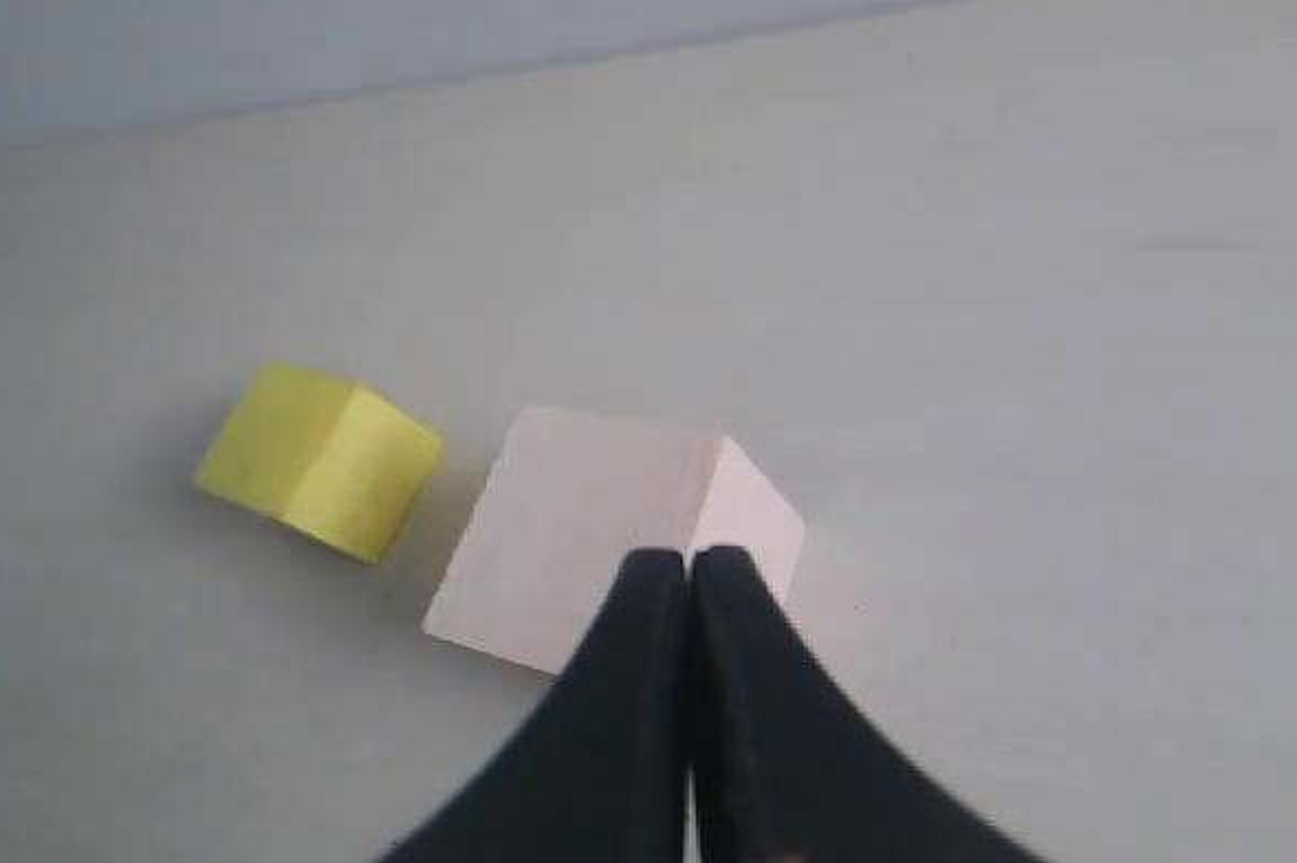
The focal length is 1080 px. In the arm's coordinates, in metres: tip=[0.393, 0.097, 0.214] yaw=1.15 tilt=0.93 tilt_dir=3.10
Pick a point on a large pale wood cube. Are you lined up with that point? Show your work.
Large pale wood cube: pixel (586, 489)
Going straight down, the gripper lands at: (1028, 804)
Gap right in the image ≈ -0.110 m
Gap up in the image ≈ 0.086 m
Image right, in the arm's axes = (cos(yaw), sin(yaw)) = (cos(1.15), sin(1.15)) = (0.408, 0.913)
Image up, in the arm's axes = (-sin(yaw), cos(yaw)) = (-0.913, 0.408)
Move = gap right * image right + gap up * image up = -0.110 * (0.408, 0.913) + 0.086 * (-0.913, 0.408) = (-0.123, -0.065) m
Target = tip + move = (0.393, 0.097) + (-0.123, -0.065) = (0.270, 0.032) m
Distance to move = sqrt((-0.123)^2 + (-0.065)^2) = 0.139 m
Lined up (within 0.02 m)? 0.139 >= 0.02, so no
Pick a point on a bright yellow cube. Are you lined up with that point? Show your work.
Bright yellow cube: pixel (313, 452)
Going straight down, the gripper lands at: (1028, 804)
Gap right in the image ≈ -0.246 m
Gap up in the image ≈ 0.126 m
Image right, in the arm's axes = (cos(yaw), sin(yaw)) = (cos(1.15), sin(1.15)) = (0.408, 0.913)
Image up, in the arm's axes = (-sin(yaw), cos(yaw)) = (-0.913, 0.408)
Move = gap right * image right + gap up * image up = -0.246 * (0.408, 0.913) + 0.126 * (-0.913, 0.408) = (-0.215, -0.173) m
Target = tip + move = (0.393, 0.097) + (-0.215, -0.173) = (0.178, -0.076) m
Distance to move = sqrt((-0.215)^2 + (-0.173)^2) = 0.276 m
Lined up (within 0.02 m)? 0.276 >= 0.02, so no
